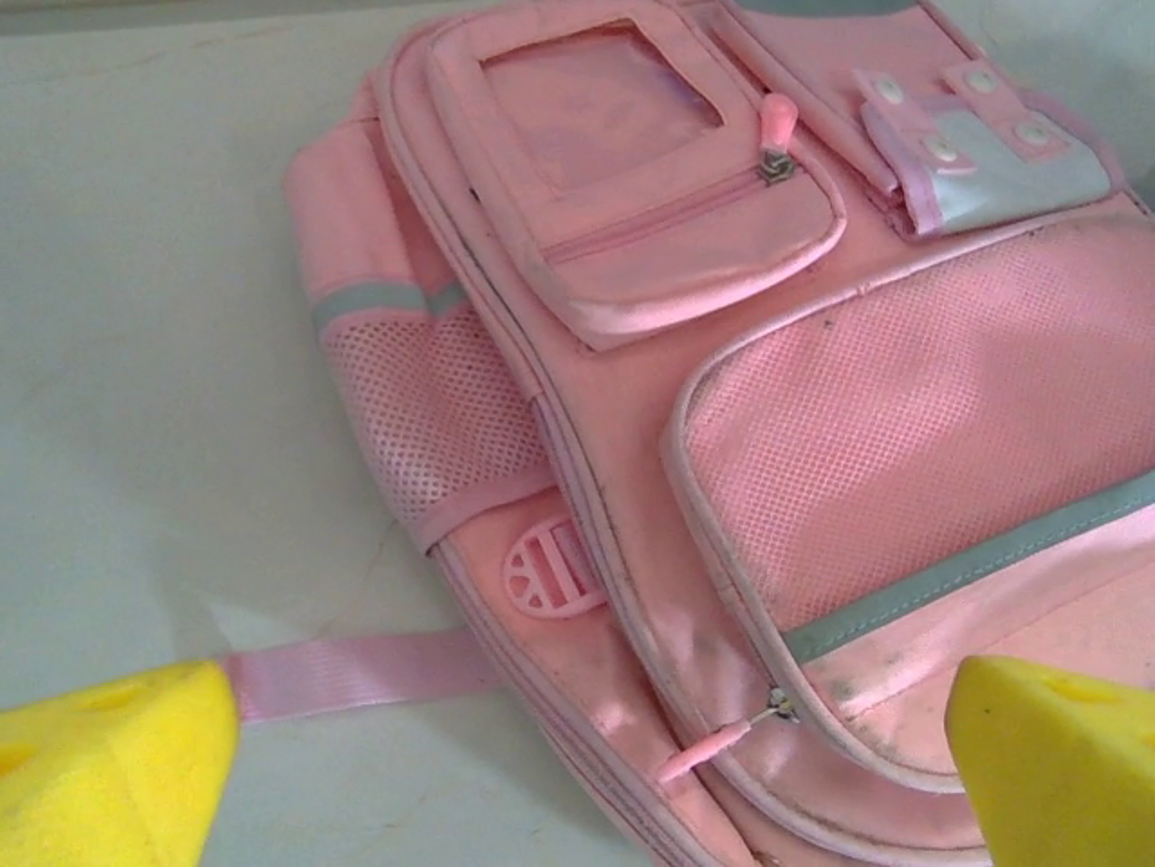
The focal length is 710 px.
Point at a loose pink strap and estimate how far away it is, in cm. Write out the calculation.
Position in the image: (345, 674)
Edge pixels: (357, 639), (365, 707)
Size in the image = sqrt((365 - 357)^2 + (707 - 639)^2) = 68 px
Physical size ≈ 2.5 cm
Depth = focal length * physical size / size in the image = 710 * 2.5 / 68 = 26.1 cm
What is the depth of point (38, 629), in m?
0.257
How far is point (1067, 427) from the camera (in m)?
0.232
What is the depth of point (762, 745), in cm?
21.0
